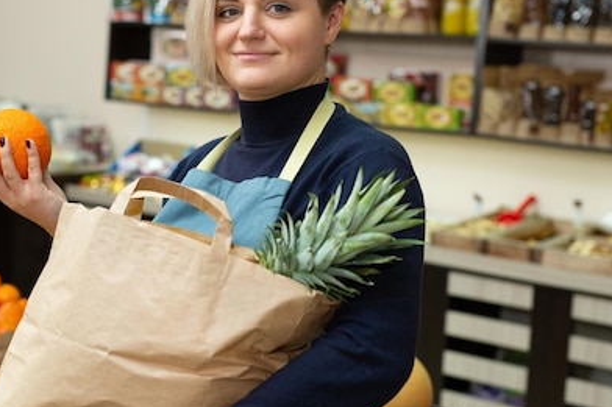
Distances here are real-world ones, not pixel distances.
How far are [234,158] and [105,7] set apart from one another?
450 centimetres

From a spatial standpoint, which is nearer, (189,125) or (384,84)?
(384,84)

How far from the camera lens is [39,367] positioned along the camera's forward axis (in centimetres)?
139

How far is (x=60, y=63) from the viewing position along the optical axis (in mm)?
6278

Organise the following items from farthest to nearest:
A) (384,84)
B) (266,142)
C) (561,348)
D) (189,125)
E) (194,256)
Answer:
1. (189,125)
2. (384,84)
3. (561,348)
4. (266,142)
5. (194,256)

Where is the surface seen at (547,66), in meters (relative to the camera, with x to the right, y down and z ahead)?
(0.91, -0.52, 4.56)

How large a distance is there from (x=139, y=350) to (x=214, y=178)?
37 centimetres

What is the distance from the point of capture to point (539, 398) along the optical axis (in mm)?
4106

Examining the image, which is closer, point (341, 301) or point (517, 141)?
point (341, 301)

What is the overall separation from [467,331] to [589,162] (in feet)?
2.73

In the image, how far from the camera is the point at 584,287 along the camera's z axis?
3.97 m

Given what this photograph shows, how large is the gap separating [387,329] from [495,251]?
2.83 m

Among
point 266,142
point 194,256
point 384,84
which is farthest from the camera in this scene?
point 384,84

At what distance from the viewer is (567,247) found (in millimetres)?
4289

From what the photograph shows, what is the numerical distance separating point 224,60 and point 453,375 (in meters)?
2.88

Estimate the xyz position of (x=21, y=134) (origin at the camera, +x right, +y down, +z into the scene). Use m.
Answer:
(-0.41, -0.10, 1.72)

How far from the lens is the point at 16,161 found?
1.73 metres

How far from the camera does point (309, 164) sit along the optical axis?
1.58 metres

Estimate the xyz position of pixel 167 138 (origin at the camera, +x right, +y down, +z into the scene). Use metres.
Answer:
(-0.68, -0.32, 5.88)

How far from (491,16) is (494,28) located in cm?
6

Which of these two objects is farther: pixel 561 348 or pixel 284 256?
pixel 561 348

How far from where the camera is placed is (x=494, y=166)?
4773 millimetres

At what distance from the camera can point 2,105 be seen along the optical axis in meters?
5.98
